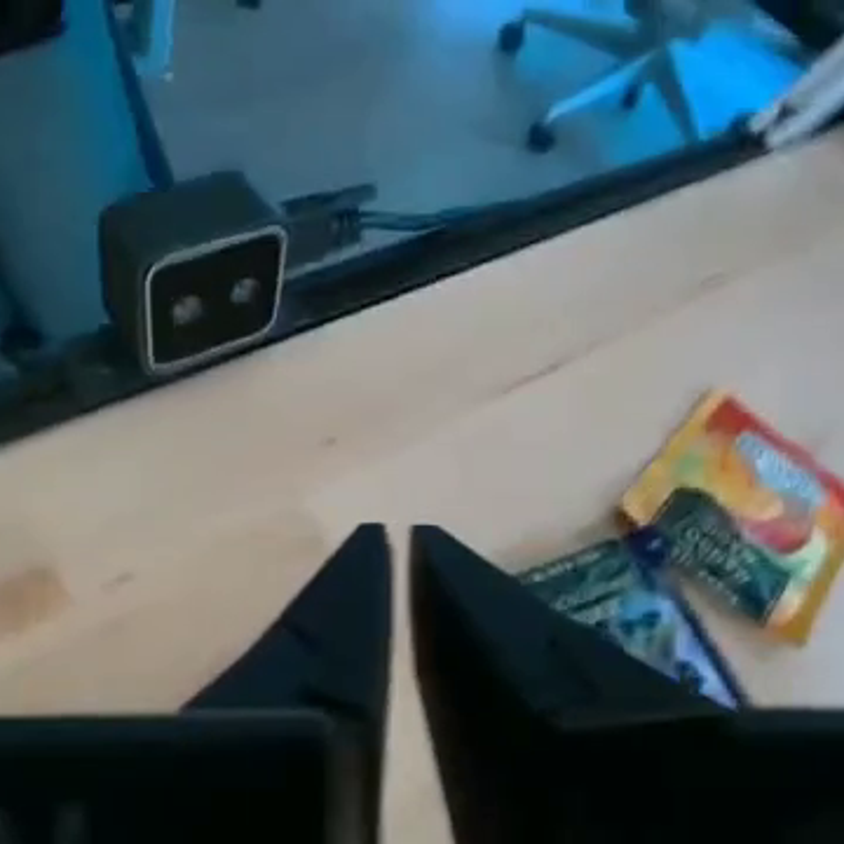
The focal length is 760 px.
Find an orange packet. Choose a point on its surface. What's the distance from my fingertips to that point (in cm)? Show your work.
Where the fingertips would meet: at (412, 553), depth ≈ 10.9 cm
Orange packet: at (746, 507), depth ≈ 24.9 cm
Ahead = object depth - fingertip depth = 24.9 - 10.9 = 14.0 cm
Right of the fingertips ≈ 12.4 cm
Down from the fingertips ≈ 0.9 cm
Distance = √(ahead² + right² + down²) = √(14.0² + 12.4² + 0.9²) = 18.7 cm
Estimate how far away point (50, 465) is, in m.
0.212
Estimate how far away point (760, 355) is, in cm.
29.6
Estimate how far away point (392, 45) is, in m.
1.832
